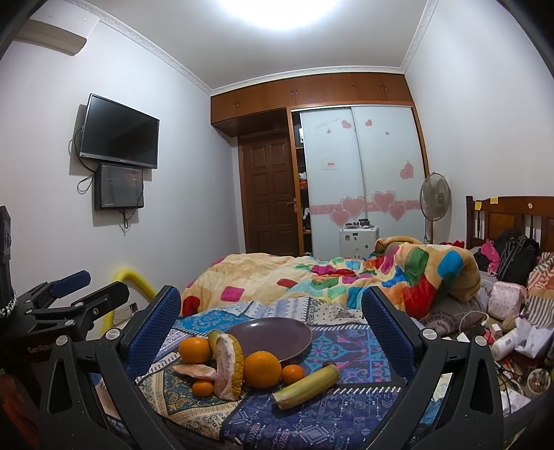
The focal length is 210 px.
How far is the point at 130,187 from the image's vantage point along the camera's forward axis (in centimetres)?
122.3

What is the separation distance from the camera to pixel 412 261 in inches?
28.40

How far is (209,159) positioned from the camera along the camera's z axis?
2.468 metres

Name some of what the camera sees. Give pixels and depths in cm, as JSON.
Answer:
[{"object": "upright pomelo wedge", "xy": [228, 367], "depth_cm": 26.7}, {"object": "purple plate", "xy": [273, 334], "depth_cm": 45.1}]

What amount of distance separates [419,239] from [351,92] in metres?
1.836

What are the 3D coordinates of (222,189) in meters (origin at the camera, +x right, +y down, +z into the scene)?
(-0.644, -0.529, 2.771)

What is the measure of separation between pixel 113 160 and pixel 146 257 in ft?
2.510

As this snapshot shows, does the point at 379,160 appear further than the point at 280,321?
Yes

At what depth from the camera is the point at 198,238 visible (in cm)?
217.4

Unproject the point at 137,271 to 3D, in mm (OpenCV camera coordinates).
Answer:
(-974, 309, 1327)

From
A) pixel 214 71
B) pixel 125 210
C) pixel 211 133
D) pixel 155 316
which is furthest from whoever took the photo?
pixel 211 133

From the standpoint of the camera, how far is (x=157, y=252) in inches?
61.82

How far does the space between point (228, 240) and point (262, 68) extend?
2287 millimetres

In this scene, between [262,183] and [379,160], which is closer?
[379,160]

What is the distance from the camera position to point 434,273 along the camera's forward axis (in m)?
0.555

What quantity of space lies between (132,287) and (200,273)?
924 millimetres

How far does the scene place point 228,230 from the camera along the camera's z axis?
2.890m

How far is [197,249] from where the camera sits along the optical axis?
7.040 feet
